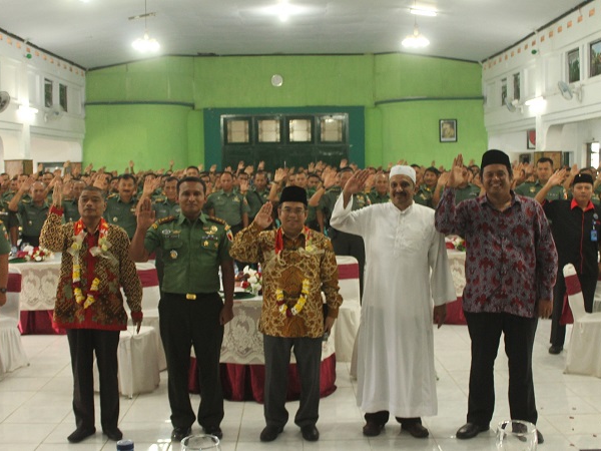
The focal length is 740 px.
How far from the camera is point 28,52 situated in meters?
17.1

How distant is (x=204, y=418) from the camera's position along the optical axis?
15.8 feet

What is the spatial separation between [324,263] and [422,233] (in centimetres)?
65

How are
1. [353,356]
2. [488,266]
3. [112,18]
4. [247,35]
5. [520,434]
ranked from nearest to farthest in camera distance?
[520,434] → [488,266] → [353,356] → [112,18] → [247,35]

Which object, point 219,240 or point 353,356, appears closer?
point 219,240

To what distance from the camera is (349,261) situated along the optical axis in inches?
277

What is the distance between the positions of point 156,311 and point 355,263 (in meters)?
1.84

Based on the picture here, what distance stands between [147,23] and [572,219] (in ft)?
43.1

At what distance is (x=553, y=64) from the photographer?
1624 cm

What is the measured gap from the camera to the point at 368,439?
482cm

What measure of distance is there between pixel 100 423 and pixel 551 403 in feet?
10.7

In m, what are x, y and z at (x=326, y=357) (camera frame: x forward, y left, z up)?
(5.69, -0.20, -1.02)

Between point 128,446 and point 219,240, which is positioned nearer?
point 128,446

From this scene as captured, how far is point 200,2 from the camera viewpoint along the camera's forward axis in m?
15.7

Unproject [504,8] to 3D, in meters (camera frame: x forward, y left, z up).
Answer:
(15.28, -4.20, 4.47)

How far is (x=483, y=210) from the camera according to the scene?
4494 mm

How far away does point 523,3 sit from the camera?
48.3 ft

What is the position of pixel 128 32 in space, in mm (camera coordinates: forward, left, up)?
(17888, 4174, 4684)

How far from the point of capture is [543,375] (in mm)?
6229

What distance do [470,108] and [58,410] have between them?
1860 centimetres

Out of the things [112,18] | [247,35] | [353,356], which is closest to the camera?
[353,356]

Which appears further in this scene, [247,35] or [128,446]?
[247,35]

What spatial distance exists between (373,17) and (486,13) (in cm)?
284
